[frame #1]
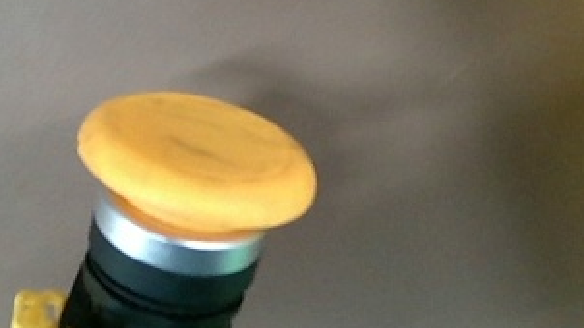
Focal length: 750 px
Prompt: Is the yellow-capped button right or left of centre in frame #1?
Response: Left

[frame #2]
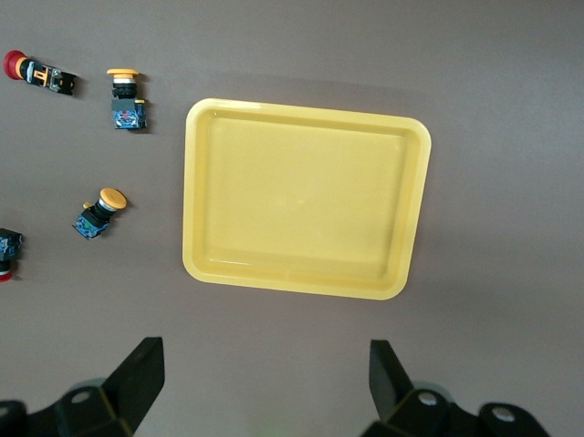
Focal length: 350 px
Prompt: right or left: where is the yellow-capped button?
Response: Left

